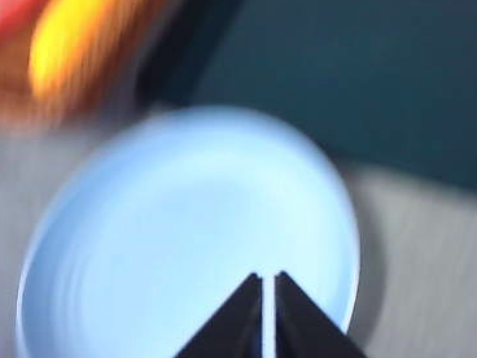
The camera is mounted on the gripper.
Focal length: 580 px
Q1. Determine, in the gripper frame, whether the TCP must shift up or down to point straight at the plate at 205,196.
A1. down

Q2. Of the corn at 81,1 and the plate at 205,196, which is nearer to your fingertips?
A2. the plate

